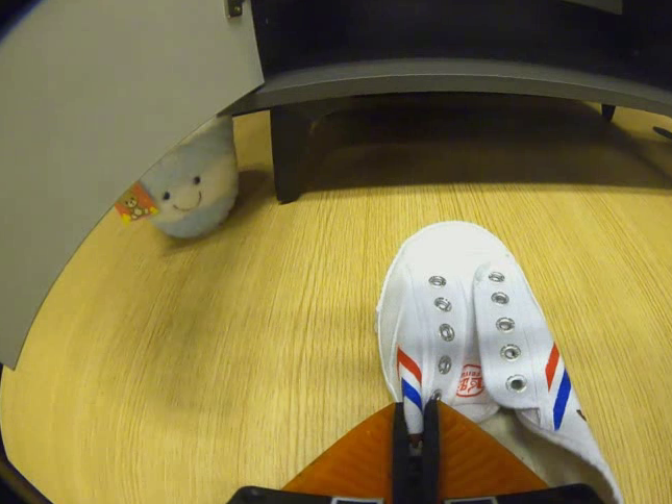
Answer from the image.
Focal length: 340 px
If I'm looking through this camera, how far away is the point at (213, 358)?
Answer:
Approx. 0.206 metres.
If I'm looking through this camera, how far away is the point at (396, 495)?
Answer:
Approx. 0.066 metres.
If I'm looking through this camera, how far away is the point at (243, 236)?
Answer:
Approx. 0.290 metres.
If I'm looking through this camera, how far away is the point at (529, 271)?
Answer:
Approx. 0.204 metres.
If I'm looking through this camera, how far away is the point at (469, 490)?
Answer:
Approx. 0.063 metres.
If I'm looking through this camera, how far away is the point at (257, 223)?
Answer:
Approx. 0.299 metres.
